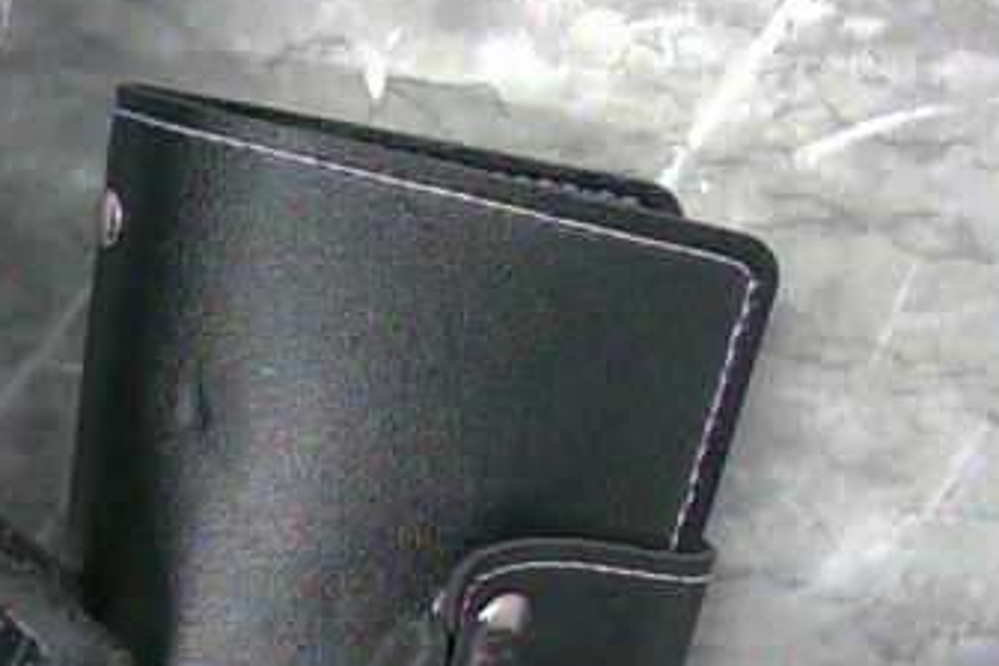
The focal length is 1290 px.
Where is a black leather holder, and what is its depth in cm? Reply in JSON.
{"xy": [420, 337], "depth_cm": 15.2}
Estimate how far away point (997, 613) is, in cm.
17.7
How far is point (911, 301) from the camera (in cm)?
16.6
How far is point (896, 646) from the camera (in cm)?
17.8
